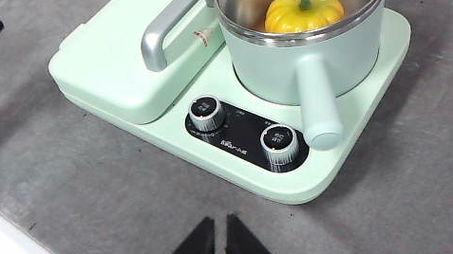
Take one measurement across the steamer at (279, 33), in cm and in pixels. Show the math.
True size ≈ 15.1 cm
Edges: (221, 27), (378, 45)
Size in the image = √((378 - 221)² + (45 - 27)²) = 158 px
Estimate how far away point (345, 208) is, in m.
0.41
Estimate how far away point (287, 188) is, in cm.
37.2
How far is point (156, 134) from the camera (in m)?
0.45
